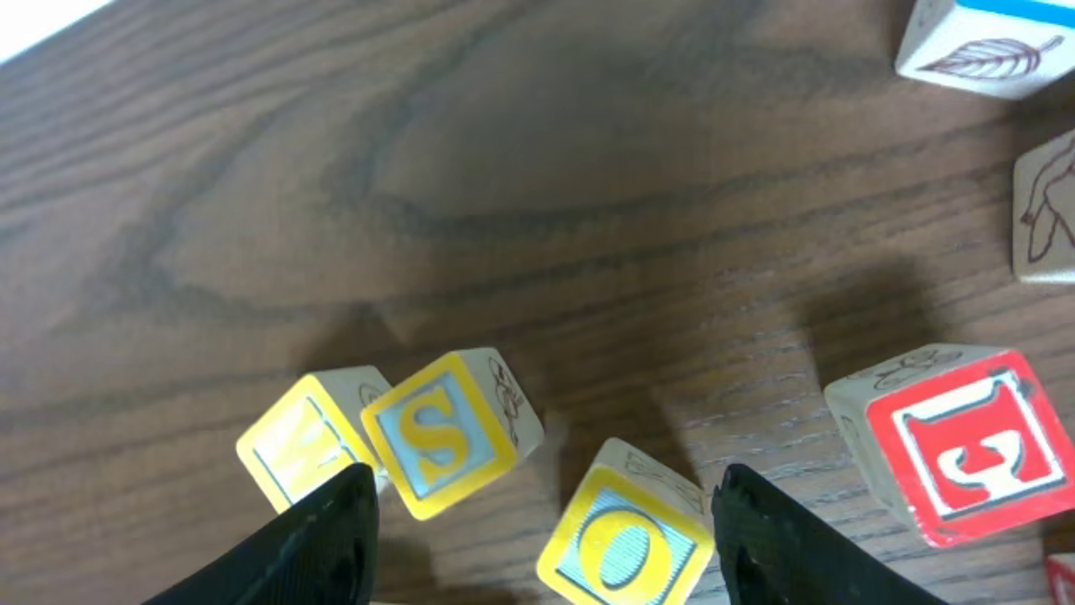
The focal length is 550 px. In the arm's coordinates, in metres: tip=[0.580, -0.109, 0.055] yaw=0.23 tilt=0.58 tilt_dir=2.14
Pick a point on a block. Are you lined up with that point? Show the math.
Block: at (629, 548)
Spot straight below the gripper: (582, 444)
Offset right in the image ≈ 0.015 m
Offset up in the image ≈ -0.016 m
Image right, in the arm's axes = (cos(yaw), sin(yaw)) = (cos(0.23), sin(0.23)) = (0.974, 0.228)
Image up, in the arm's axes = (-sin(yaw), cos(yaw)) = (-0.228, 0.974)
Move = offset right × image right + offset up × image up = 0.015 × (0.974, 0.228) + (-0.016) × (-0.228, 0.974) = (0.018, -0.012) m
Goal = tip + move = (0.580, -0.109) + (0.018, -0.012) = (0.598, -0.121) m
Length of the move = √(0.018² + (-0.012)²) = 0.022 m
Lined up (within 0.02 m)? 0.022 ≥ 0.02, so no
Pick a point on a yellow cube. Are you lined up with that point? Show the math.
Yellow cube: at (299, 444)
Spot straight below the gripper: (582, 444)
Offset right in the image ≈ -0.066 m
Offset up in the image ≈ 0.002 m
Image right, in the arm's axes = (cos(yaw), sin(yaw)) = (cos(0.23), sin(0.23)) = (0.974, 0.228)
Image up, in the arm's axes = (-sin(yaw), cos(yaw)) = (-0.228, 0.974)
Move = offset right × image right + offset up × image up = -0.066 × (0.974, 0.228) + 0.002 × (-0.228, 0.974) = (-0.065, -0.013) m
Goal = tip + move = (0.580, -0.109) + (-0.065, -0.013) = (0.515, -0.122) m
Length of the move = √((-0.065)² + (-0.013)²) = 0.066 m
Lined up (within 0.02 m)? 0.066 ≥ 0.02, so no
